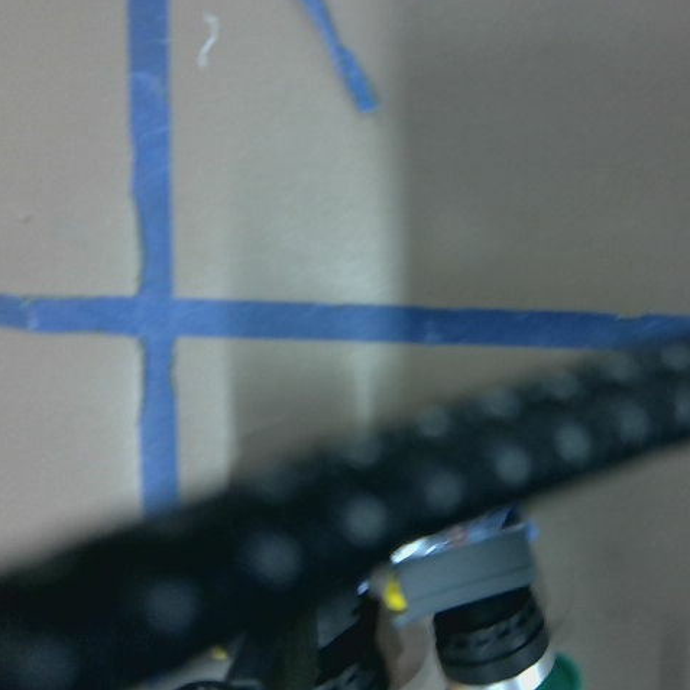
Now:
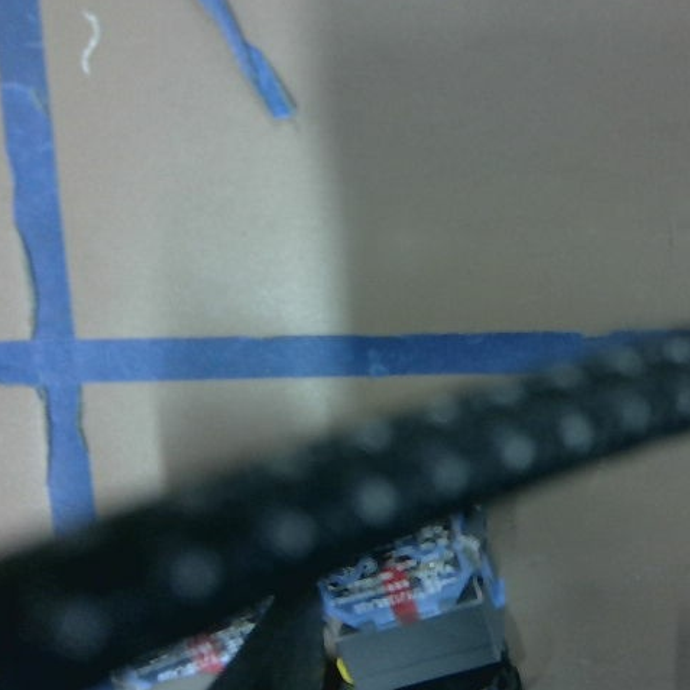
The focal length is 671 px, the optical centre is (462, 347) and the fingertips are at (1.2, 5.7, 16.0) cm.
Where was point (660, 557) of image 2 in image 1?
[676, 527]
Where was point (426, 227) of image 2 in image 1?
[483, 213]
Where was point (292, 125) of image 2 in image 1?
[375, 118]
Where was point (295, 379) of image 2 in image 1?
[361, 343]
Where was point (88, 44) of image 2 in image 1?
[207, 42]
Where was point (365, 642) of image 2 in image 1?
[421, 564]
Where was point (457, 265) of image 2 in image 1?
[509, 248]
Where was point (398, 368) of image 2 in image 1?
[451, 338]
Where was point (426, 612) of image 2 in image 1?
[475, 537]
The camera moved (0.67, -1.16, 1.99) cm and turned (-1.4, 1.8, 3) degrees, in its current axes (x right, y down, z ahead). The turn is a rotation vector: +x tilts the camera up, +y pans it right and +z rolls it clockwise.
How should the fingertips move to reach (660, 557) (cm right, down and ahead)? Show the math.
Same point in image 1: (676, 527)
Lens distortion: small
Without the rotation = (676, 527) rotated by (1.4, -1.8, -3) degrees = (660, 497)
Shift in y = 497 − 557 = -60 px
Pixels from centre = 497 − 347 = 150 px
Depth = (focal length × move down − pixels from centre × move ahead) ÷ shift = (671 × (-1.16) − 150 × 1.99) ÷ (-60) = (-778.36 − 298.5) ÷ (-60) = -1076.86 ÷ (-60) = 17.9 cm
Right of the camera = (x − centre x) × depth ÷ focal length = (660 − 462) × 17.9 ÷ 671 = 5.3 cm
Down from the camera = (y − centre y) × depth ÷ focal length = (557 − 347) × 17.9 ÷ 671 = 5.6 cm
From the fingertips = (right, down, depth) − fingertips = (5.3, 5.6, 17.9) − (1.2, 5.7, 16.0) = (4.1, -0.1, 1.9) cm
Between the fingers? no
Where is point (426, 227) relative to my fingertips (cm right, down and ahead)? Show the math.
Same point in image 1: (483, 213)
Lens distortion: small
Without the rotation = (483, 213) rotated by (1.4, -1.8, -3) degrees = (454, 196)
Shift in y = 196 − 227 = -31 px
Pixels from centre = 196 − 347 = -151 px
Depth = (focal length × move down − pixels from centre × move ahead) ÷ shift = (671 × (-1.16) − (-151) × 1.99) ÷ (-31) = (-778.36 − (-300.49)) ÷ (-31) = -477.87 ÷ (-31) = 15.4 cm
Right of the camera = (x − centre x) × depth ÷ focal length = (426 − 462) × 15.4 ÷ 671 = -0.8 cm
Down from the camera = (y − centre y) × depth ÷ focal length = (227 − 347) × 15.4 ÷ 671 = -2.8 cm
From the fingertips = (right, down, depth) − fingertips = (-0.8, -2.8, 15.4) − (1.2, 5.7, 16.0) = (-2.0, -8.5, -0.6) cm
Between the fingers? no
